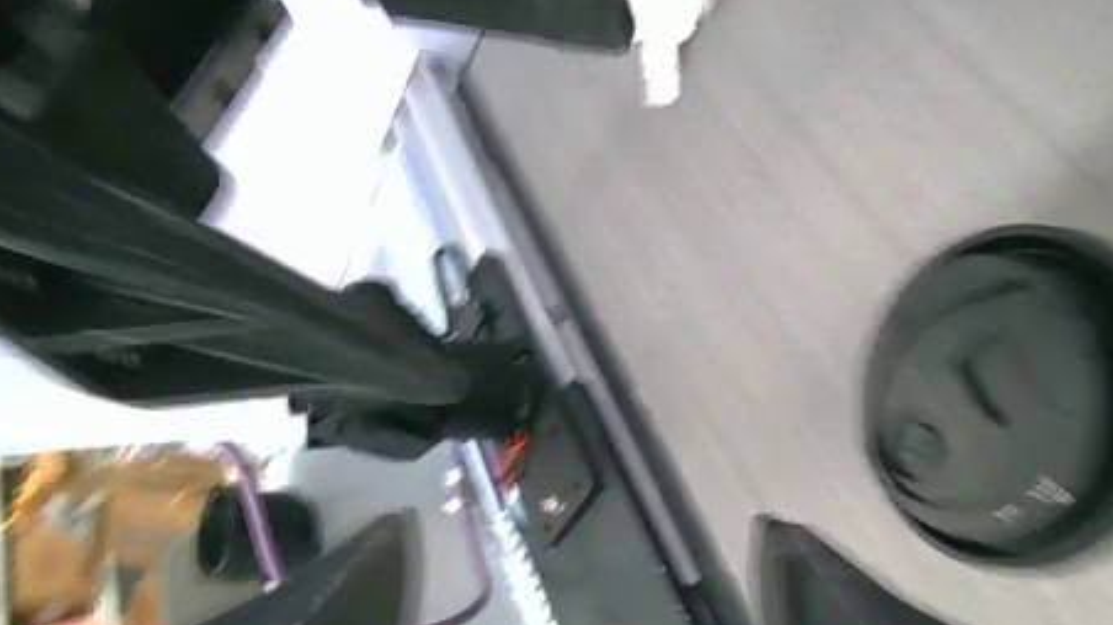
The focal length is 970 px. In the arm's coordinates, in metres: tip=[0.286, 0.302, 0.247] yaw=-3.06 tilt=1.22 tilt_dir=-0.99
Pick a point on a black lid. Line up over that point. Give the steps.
Black lid: at (1010, 429)
Spot straight below the gripper: (1019, 533)
Gap right in the picture ≈ -0.001 m
Gap up in the picture ≈ 0.024 m
Picture right, in the arm's axes = (cos(yaw), sin(yaw)) = (cos(-3.06), sin(-3.06)) = (-0.997, -0.082)
Picture up, in the arm's axes = (-sin(yaw), cos(yaw)) = (0.082, -0.997)
Move = gap right * picture right + gap up * picture up = -0.001 * (-0.997, -0.082) + 0.024 * (0.082, -0.997) = (0.003, -0.024) m
New position = tip + move = (0.286, 0.302) + (0.003, -0.024) = (0.289, 0.278) m
Length of the move = sqrt(0.003^2 + (-0.024)^2) = 0.024 m
Lined up before moving (within 0.02 m)? 0.024 >= 0.02, so no
